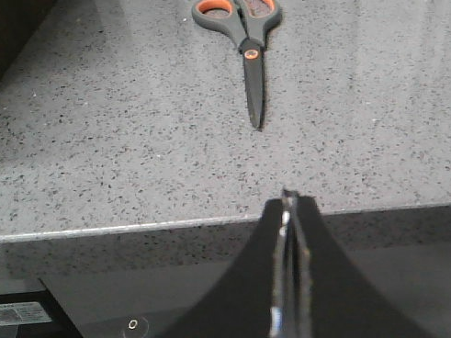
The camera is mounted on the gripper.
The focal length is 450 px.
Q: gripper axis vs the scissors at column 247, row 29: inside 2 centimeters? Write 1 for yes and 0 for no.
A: 0
